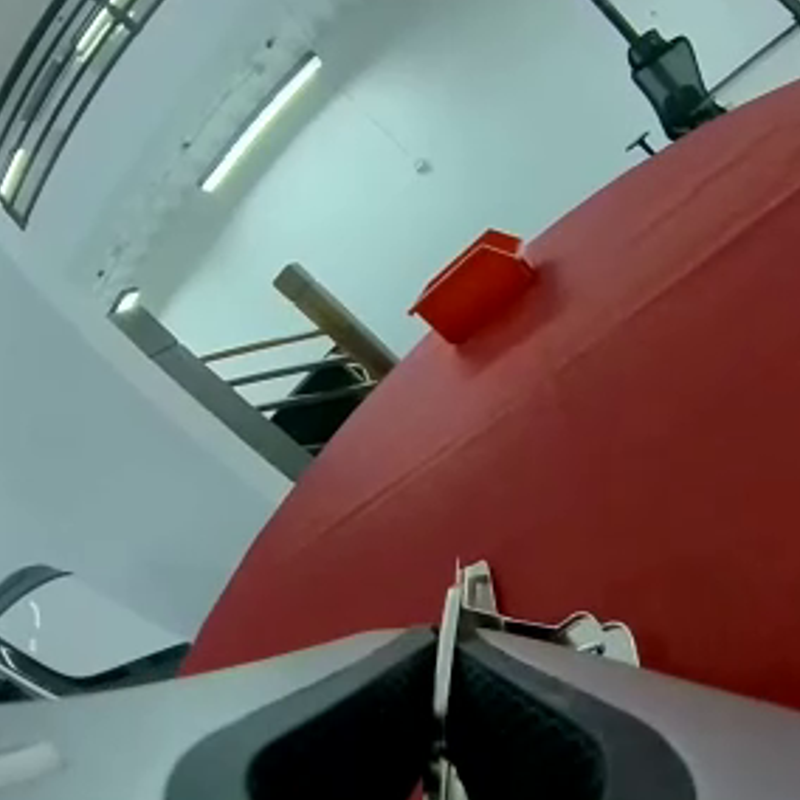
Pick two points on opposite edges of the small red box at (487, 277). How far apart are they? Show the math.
True span ≈ 13.3 cm
Endpoints: (431, 327), (520, 248)
Span in pixels = √((520 - 431)² + (327 - 248)²) = 119 px
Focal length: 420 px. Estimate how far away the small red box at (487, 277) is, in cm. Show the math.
Distance from the camera = focal length × true span / span in pixels = 420 × 13.3 / 119 = 46.9 cm
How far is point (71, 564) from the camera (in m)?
0.946
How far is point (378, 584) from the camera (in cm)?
25.9
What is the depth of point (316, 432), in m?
2.520
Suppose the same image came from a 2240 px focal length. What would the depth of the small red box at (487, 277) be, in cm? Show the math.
Distance from the camera = focal length × true span / span in pixels = 2240 × 13.3 / 119 = 250.4 cm
